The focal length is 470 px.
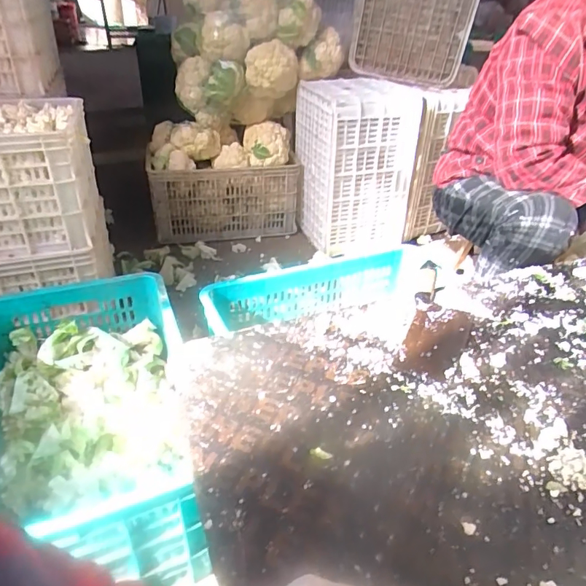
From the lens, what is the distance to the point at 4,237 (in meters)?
0.981

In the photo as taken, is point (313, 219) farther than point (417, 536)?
Yes

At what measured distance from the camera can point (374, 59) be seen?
159.1 centimetres

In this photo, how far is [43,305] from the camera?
0.923m

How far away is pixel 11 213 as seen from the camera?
3.146 feet

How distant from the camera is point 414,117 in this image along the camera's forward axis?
143.3cm

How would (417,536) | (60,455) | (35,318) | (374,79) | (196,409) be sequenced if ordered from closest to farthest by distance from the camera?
(417,536), (196,409), (60,455), (35,318), (374,79)

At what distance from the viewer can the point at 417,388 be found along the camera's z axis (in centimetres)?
58.2

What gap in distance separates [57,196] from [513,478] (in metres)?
0.955

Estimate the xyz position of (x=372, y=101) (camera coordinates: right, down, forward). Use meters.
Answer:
(0.240, -0.576, 1.402)

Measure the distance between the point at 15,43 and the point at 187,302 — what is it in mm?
788

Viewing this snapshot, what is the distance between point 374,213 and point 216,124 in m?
0.644

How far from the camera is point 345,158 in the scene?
1440 millimetres

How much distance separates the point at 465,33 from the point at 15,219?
1.377 m

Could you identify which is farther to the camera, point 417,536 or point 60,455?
point 60,455

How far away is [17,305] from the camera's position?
0.903 metres

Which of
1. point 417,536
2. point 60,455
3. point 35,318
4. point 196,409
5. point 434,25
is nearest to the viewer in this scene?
point 417,536

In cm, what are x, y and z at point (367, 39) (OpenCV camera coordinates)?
(24.7, -83.8, 154.0)

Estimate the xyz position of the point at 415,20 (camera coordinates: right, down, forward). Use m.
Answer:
(0.389, -0.865, 1.476)

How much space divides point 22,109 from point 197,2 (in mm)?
736

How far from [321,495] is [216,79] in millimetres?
1445

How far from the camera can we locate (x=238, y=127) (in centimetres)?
173.3
